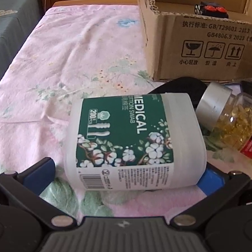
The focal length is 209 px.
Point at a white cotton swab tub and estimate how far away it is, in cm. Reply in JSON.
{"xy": [134, 143], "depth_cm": 11.3}
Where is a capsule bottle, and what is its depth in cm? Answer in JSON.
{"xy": [251, 129], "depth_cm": 12.8}
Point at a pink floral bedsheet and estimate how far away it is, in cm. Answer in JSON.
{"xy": [81, 53], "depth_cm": 25.3}
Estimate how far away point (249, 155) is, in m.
0.14
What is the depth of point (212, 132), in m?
0.16
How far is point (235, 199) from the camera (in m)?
0.07
